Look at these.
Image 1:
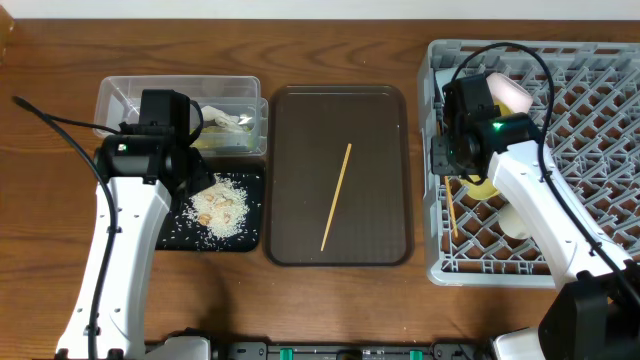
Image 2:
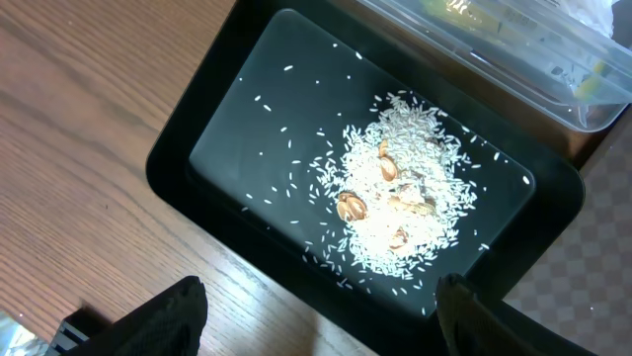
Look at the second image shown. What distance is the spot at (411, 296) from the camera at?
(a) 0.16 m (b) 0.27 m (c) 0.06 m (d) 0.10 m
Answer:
b
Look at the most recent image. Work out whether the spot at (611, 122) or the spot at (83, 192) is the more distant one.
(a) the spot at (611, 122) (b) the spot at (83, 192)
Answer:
b
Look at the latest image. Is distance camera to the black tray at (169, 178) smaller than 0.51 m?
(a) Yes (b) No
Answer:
a
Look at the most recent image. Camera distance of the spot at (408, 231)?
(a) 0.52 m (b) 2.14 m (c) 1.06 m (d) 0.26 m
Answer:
d
